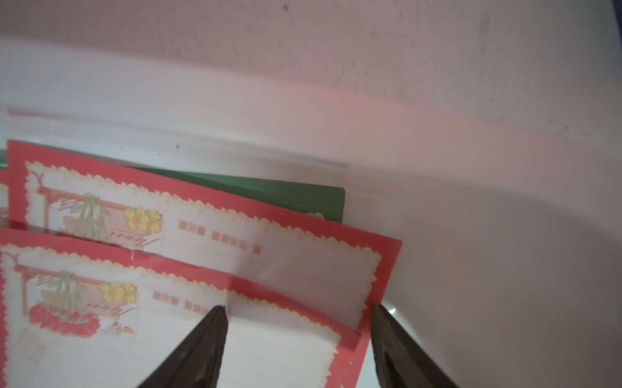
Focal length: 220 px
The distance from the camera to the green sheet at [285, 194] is 3.8 inches.
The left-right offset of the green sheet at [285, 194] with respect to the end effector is 0.3 inches left.
